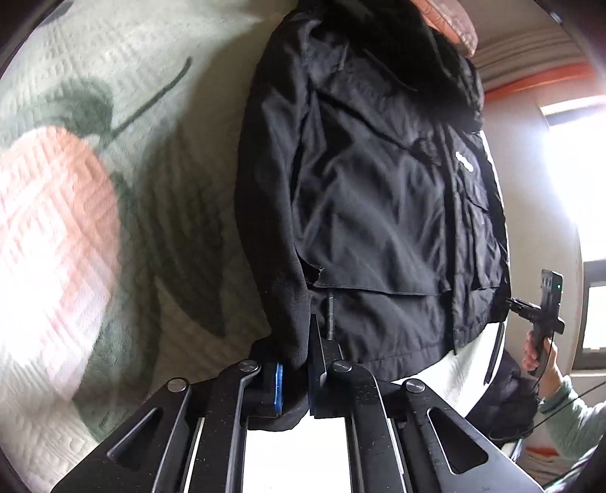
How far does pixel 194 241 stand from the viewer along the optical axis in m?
0.124

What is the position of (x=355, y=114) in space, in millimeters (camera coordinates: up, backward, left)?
(121, -165, -48)

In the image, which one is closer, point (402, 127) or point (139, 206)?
point (139, 206)

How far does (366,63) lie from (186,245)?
26.6 centimetres

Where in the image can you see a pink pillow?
(450, 22)

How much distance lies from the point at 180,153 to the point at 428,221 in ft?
0.743

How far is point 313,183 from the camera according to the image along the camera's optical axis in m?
0.146

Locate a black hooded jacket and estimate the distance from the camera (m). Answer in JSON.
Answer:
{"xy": [378, 197], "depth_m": 0.171}

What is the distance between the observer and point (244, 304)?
136mm

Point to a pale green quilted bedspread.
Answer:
(76, 197)

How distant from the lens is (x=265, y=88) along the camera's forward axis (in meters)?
0.126

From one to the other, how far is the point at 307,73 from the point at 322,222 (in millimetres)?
124

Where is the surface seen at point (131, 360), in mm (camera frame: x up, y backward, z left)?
(-57, -98, 95)

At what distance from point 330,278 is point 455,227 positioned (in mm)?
196

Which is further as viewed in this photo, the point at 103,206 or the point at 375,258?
the point at 375,258

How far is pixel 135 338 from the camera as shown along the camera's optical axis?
0.101m

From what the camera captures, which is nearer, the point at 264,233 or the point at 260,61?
the point at 264,233

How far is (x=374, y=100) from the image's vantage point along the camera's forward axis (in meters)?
0.184

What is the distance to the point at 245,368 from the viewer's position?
0.077 m

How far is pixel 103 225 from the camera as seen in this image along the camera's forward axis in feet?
0.315
